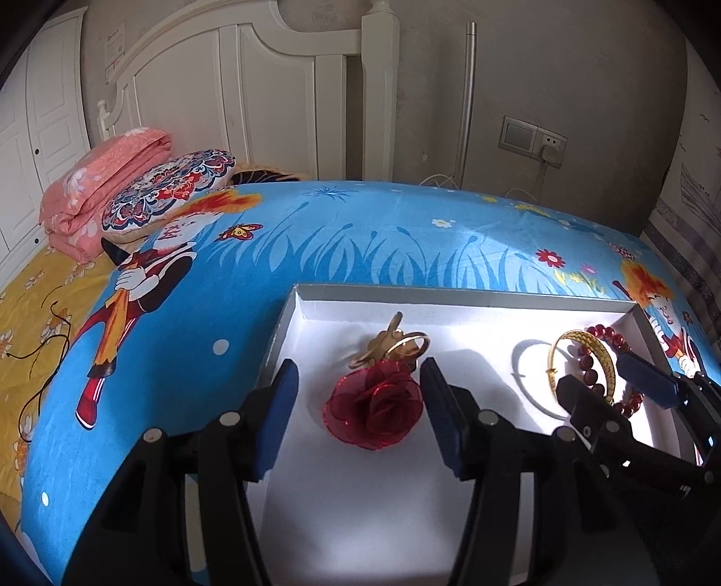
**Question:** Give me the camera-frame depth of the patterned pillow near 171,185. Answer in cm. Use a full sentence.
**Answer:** Measured from the camera, the patterned pillow near 171,185 is 43.4 cm away.

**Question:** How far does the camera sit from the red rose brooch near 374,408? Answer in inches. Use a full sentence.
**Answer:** Relative to the camera, the red rose brooch near 374,408 sits at a depth of 4.5 in.

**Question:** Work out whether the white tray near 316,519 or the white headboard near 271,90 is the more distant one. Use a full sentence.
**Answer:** Between the white tray near 316,519 and the white headboard near 271,90, the more distant from the lens is the white headboard.

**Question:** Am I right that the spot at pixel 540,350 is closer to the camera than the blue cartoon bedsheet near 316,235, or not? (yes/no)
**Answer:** yes

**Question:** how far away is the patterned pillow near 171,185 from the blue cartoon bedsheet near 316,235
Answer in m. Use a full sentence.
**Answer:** The segment joining the blue cartoon bedsheet near 316,235 and the patterned pillow near 171,185 has a length of 0.414 m.

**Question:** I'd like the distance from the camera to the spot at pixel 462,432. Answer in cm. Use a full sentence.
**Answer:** Relative to the camera, the spot at pixel 462,432 sits at a depth of 7.2 cm.

